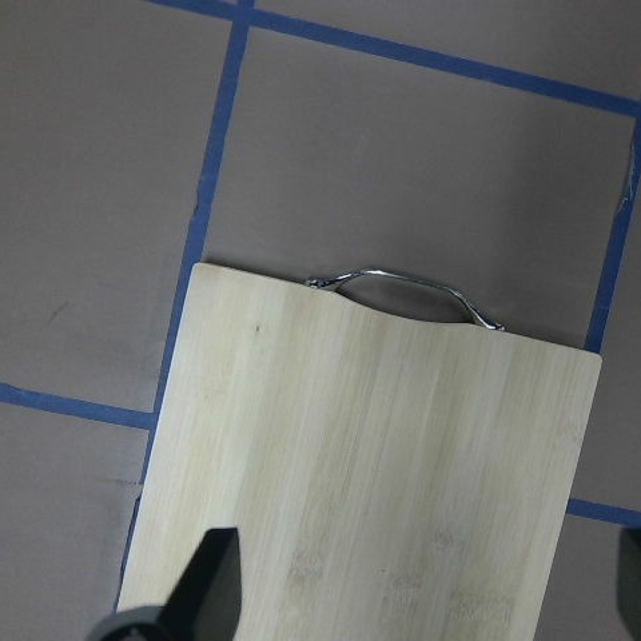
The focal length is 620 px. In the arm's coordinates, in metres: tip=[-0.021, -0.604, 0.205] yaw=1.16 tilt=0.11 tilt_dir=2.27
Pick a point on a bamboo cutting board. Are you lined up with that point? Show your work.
Bamboo cutting board: pixel (373, 469)
Going straight down, the gripper lands at: (384, 417)
Gap right in the picture ≈ -0.007 m
Gap up in the picture ≈ -0.030 m
Picture right, in the arm's axes = (cos(yaw), sin(yaw)) = (cos(1.16), sin(1.16)) = (0.399, 0.917)
Picture up, in the arm's axes = (-sin(yaw), cos(yaw)) = (-0.917, 0.399)
Move = gap right * picture right + gap up * picture up = -0.007 * (0.399, 0.917) + (-0.030) * (-0.917, 0.399) = (0.025, -0.018) m
Target = tip + move = (-0.021, -0.604) + (0.025, -0.018) = (0.004, -0.622) m
Distance to move = sqrt(0.025^2 + (-0.018)^2) = 0.031 m
Lined up (within 0.02 m)? 0.031 >= 0.02, so no
